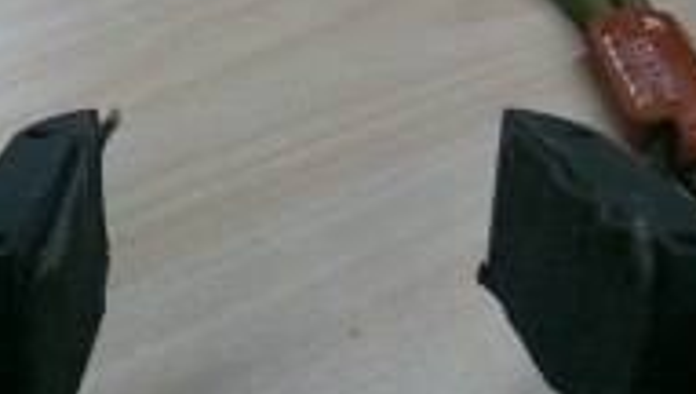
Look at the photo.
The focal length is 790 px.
> I need to know which of the orange tag at [639, 45] and pixel [559, 122] is farther from the camera.
the orange tag at [639, 45]
> Which of these is closer to the viewer: pixel [348, 49] or pixel [464, 352]?
pixel [464, 352]
> Give the depth of pixel [151, 279] relative to the camera. Use metres.
about 0.134 m
> depth of pixel [296, 290]
Use metres.
about 0.137 m
